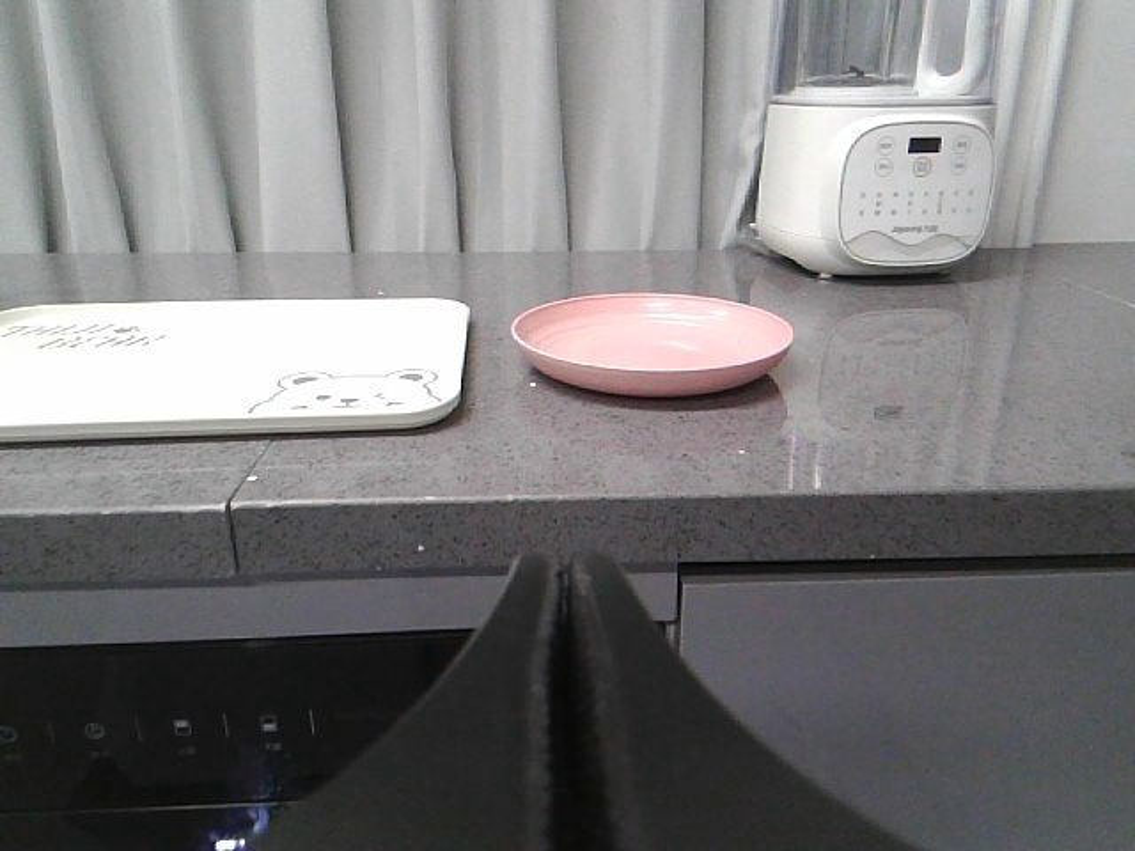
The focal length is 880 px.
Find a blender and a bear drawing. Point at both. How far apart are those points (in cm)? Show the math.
Blender: pixel (876, 163), depth ≈ 80.9 cm
Bear drawing: pixel (305, 390), depth ≈ 56.8 cm
Difference in the image plane ≈ 49.7 cm
Depth difference = 80.9 − 56.8 = 24.1 cm
Total distance = √(difference in the image plane² + depth difference²) = √(49.7² + 24.1²) = 55.2 cm
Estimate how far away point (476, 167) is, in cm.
102.2
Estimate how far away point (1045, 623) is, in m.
0.491
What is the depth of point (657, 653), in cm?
9.1
